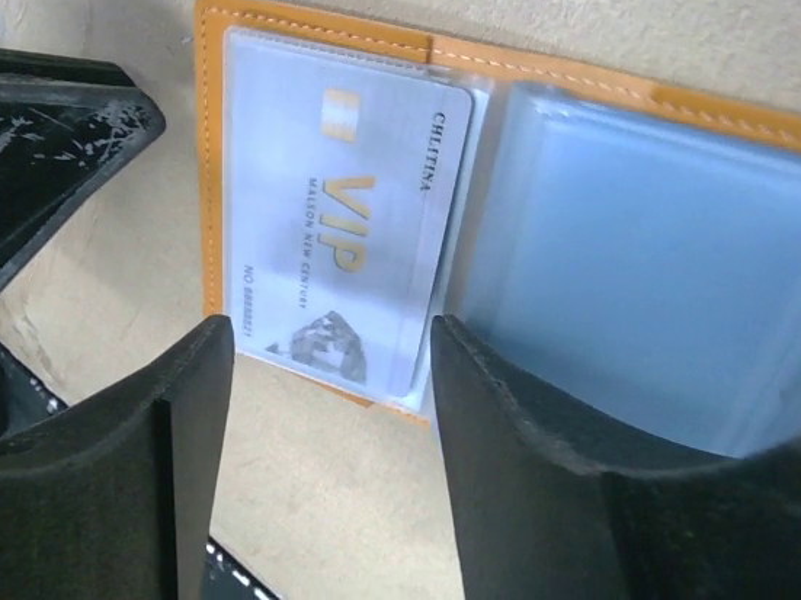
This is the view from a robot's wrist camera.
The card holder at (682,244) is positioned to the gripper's right.
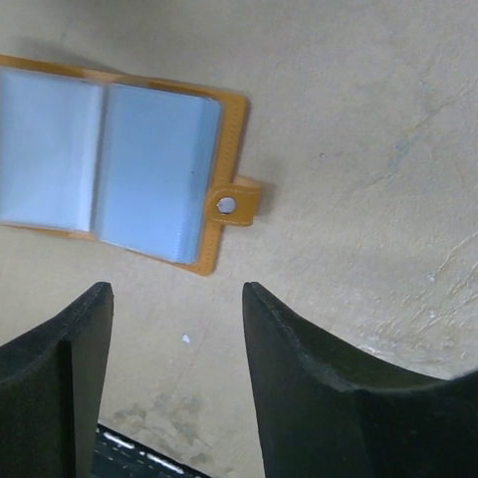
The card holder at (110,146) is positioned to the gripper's left.
